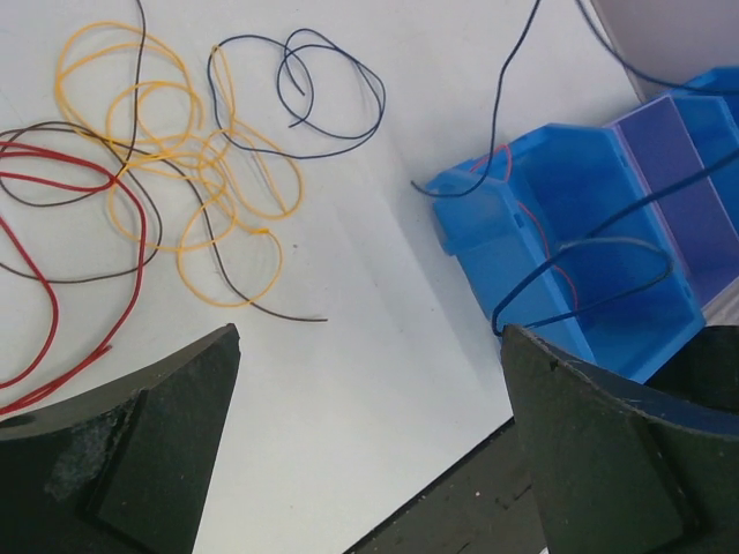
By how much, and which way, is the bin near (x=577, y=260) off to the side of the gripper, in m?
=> 0.227 meters right
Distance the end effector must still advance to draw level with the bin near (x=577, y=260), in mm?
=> about 249 millimeters
